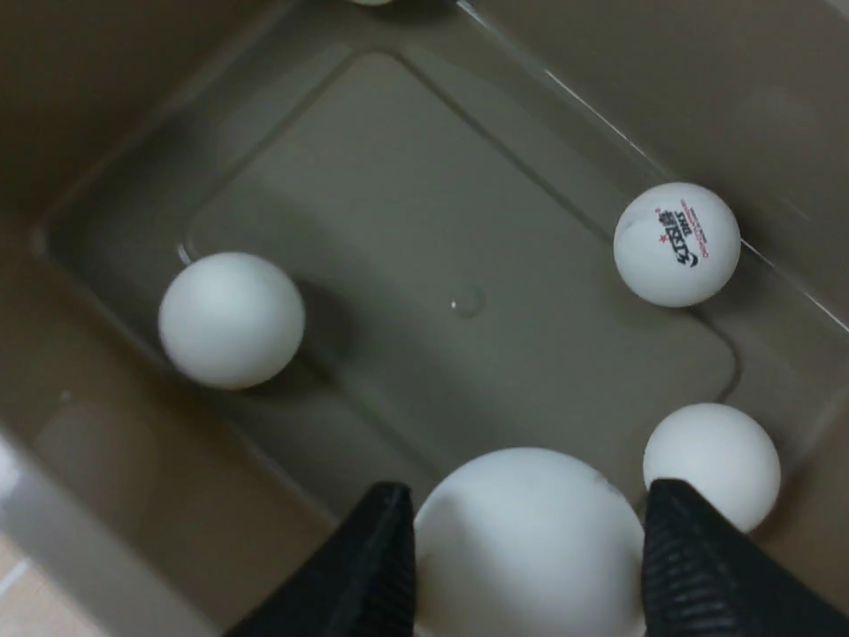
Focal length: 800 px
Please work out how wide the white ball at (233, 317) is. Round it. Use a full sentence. To grasp the white ball at (233, 317), the gripper must open about 4 cm.
